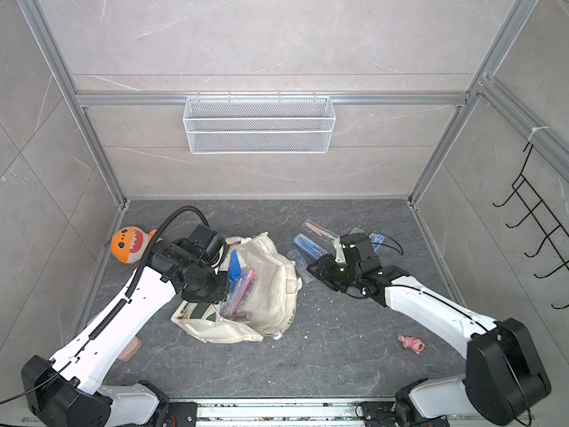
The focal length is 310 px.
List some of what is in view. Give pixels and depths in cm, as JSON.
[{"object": "white wire mesh basket", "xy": [249, 132], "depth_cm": 100.7}, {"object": "small pink toy figure", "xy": [412, 343], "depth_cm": 84.2}]
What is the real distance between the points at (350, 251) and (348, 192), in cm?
61.9
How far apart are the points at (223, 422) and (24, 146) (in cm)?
83.3
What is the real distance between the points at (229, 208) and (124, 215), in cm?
41.0
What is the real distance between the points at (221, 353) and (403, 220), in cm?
82.1
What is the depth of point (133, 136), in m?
1.053
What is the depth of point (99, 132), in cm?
104.0
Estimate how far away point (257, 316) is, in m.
0.885
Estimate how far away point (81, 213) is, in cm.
101.2
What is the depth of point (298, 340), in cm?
88.0
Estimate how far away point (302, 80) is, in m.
0.913
